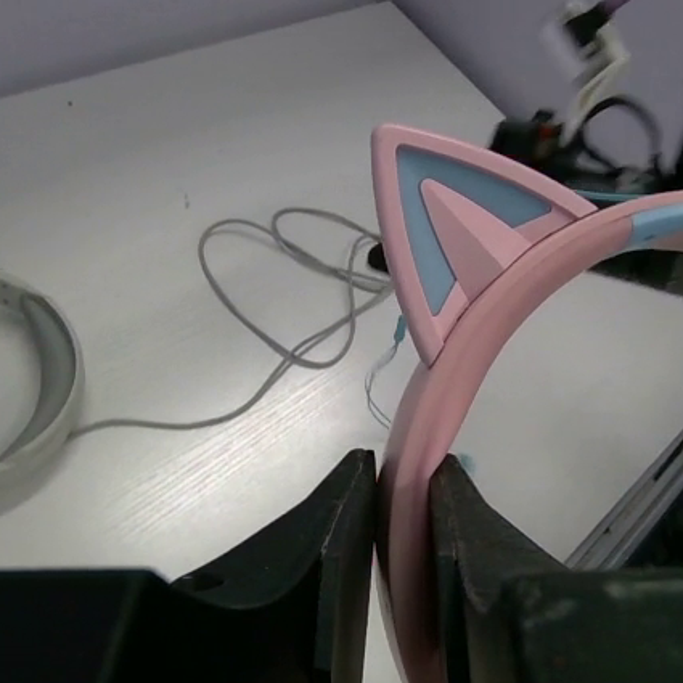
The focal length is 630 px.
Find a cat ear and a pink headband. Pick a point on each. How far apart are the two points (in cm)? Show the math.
Cat ear: pixel (460, 209), depth ≈ 13.8 cm
Pink headband: pixel (478, 257), depth ≈ 13.7 cm
Offset in the image plane ≈ 1.1 cm
Depth offset = 13.8 - 13.7 = 0.1 cm
Straight-line distance = √(offset in the image plane² + depth offset²) = √(1.1² + 0.1²) = 1.1 cm
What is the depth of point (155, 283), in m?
0.574
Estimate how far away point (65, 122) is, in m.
0.620
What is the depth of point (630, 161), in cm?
77.8
